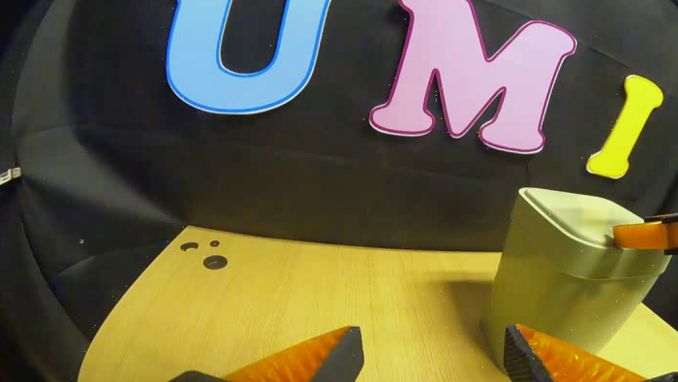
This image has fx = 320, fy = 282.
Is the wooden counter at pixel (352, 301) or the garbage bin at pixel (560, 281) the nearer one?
The garbage bin
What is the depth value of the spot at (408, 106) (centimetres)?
About 48.9 cm
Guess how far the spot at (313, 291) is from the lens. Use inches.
About 21.9 in
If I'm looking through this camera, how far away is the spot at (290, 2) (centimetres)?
About 38.9 cm
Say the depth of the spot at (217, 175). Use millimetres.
About 612 mm
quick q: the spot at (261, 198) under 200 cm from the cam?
Yep
